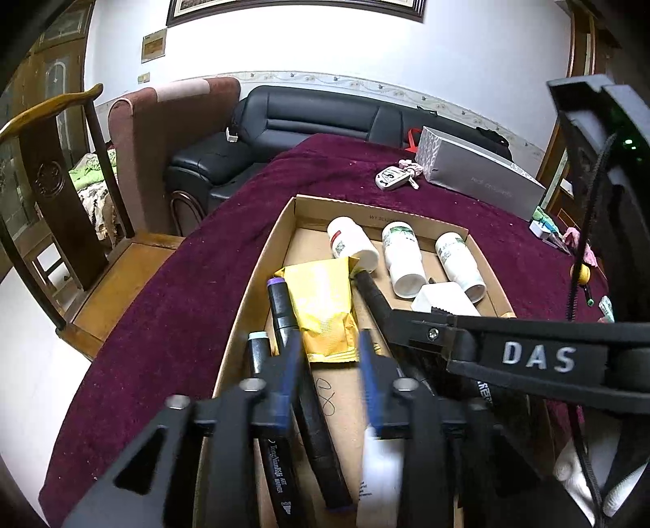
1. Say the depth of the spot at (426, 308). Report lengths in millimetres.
177 mm
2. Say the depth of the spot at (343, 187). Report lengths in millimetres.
349 mm
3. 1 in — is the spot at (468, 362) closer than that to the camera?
nope
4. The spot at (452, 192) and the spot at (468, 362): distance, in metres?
0.463 m
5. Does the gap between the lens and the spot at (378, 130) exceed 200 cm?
nope
